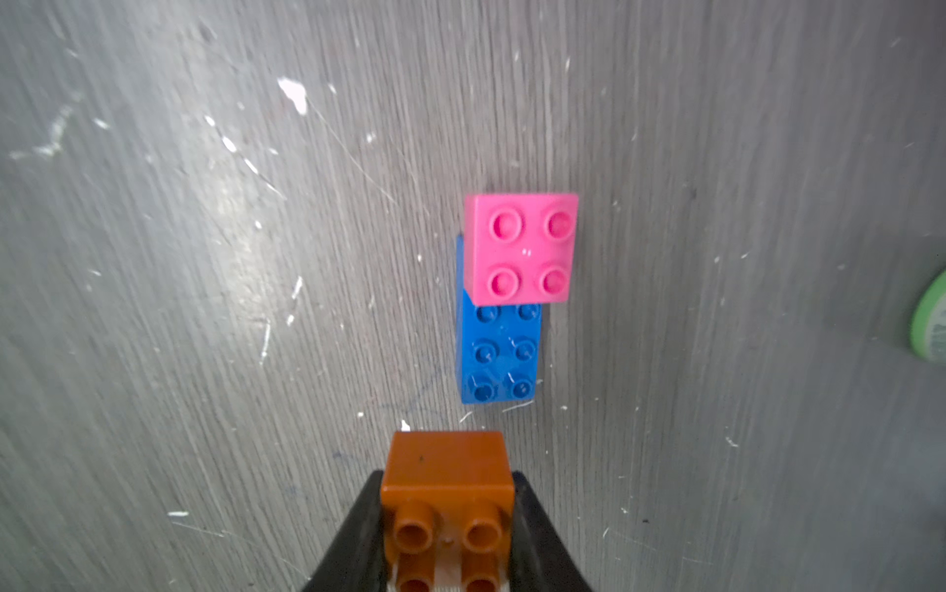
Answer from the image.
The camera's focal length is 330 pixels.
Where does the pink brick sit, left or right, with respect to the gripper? Right.
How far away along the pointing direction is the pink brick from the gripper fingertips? 3.1 centimetres.
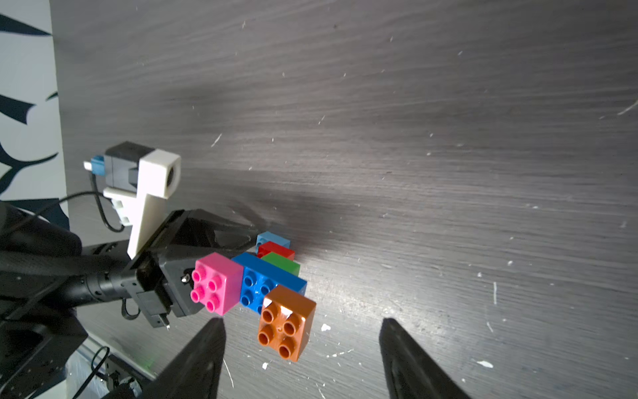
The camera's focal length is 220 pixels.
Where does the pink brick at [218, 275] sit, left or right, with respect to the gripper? Left.
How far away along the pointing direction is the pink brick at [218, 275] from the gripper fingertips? 6.0 centimetres.
